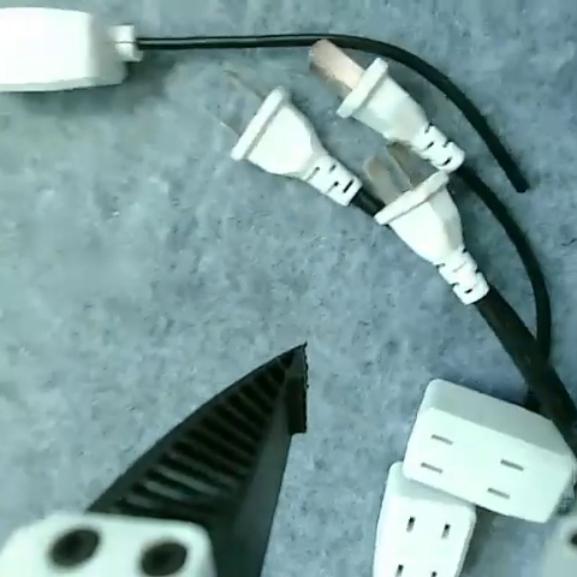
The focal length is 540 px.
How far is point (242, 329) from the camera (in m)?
0.19
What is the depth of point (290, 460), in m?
0.20
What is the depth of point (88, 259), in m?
0.19
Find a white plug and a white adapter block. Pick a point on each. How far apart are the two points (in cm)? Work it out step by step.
White plug: pixel (278, 141), depth ≈ 16.0 cm
White adapter block: pixel (479, 447), depth ≈ 16.6 cm
Difference in the image plane ≈ 11.0 cm
Depth difference = 16.6 - 16.0 = 0.6 cm
Total distance = √(difference in the image plane² + depth difference²) = √(11.0² + 0.6²) = 11.0 cm
